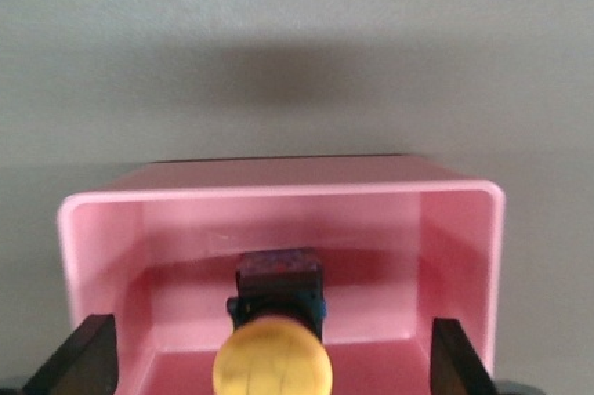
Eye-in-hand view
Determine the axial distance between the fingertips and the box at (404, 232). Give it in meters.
0.091 m
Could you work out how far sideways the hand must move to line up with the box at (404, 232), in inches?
2.1 in right
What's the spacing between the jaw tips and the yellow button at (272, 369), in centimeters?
1.2 cm
